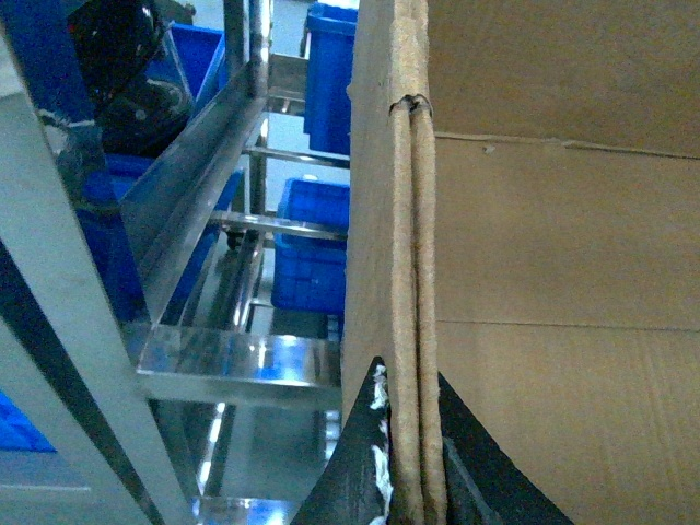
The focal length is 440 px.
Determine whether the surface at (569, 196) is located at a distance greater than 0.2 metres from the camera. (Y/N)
Y

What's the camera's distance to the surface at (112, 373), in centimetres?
29.2 centimetres

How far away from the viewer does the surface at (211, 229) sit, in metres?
0.512 metres

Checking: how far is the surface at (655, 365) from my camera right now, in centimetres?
28.3 centimetres

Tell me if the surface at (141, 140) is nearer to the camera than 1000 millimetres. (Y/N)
Y

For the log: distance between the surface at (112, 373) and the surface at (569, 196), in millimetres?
345 millimetres

